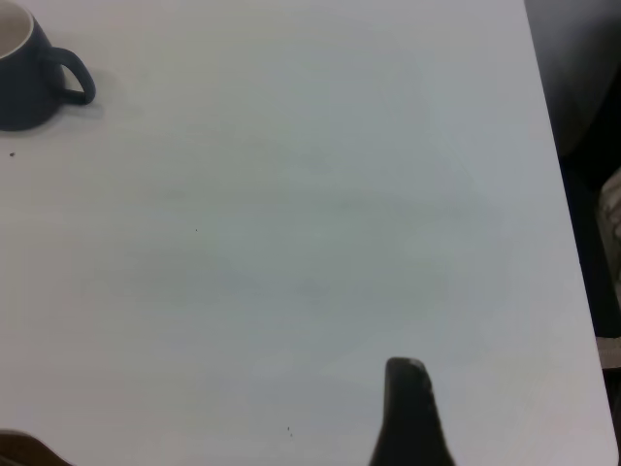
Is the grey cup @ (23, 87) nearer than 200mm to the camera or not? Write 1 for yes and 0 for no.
0
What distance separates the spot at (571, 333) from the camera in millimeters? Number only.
499
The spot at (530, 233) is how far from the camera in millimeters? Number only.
544
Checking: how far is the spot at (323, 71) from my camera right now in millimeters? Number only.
622
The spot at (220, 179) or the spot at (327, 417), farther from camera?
spot at (220, 179)
